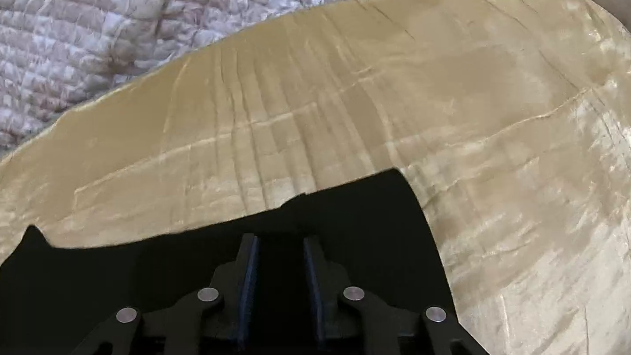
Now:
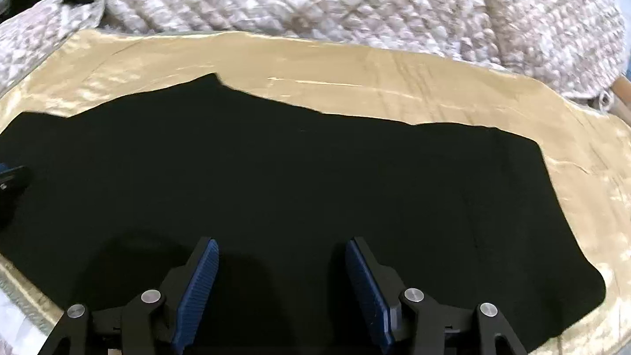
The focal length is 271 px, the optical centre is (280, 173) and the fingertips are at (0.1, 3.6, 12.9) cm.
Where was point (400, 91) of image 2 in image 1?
[201, 132]
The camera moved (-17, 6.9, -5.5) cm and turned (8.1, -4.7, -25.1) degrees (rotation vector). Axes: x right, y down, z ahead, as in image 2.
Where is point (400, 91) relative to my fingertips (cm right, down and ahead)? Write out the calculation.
Match in image 1: (201, 132)
Lens distortion: too large to triangulate
Depth ≈ 27.1 cm
Right of the camera ≈ 13.5 cm
Down from the camera ≈ -9.3 cm
Offset = (right, down, depth) − fingertips = (13.5, -9.3, 27.1) − (0.1, 3.6, 12.9) = (13.4, -12.9, 14.2) cm
Would closing now pinch that exact spot? no
